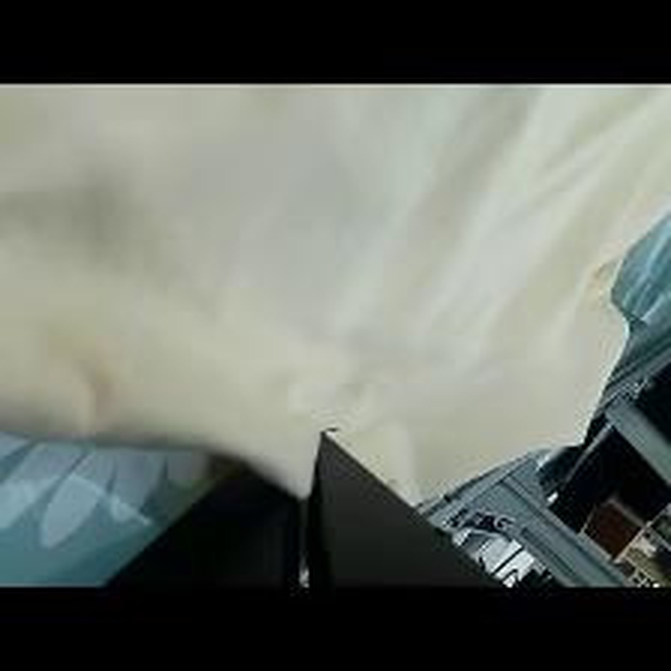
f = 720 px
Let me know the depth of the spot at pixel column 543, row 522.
41.4 cm
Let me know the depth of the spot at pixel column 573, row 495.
63.7 cm
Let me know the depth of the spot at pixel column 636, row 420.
54.3 cm
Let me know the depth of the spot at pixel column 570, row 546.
40.6 cm
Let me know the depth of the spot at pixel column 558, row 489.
64.2 cm
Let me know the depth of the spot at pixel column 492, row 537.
42.0 cm
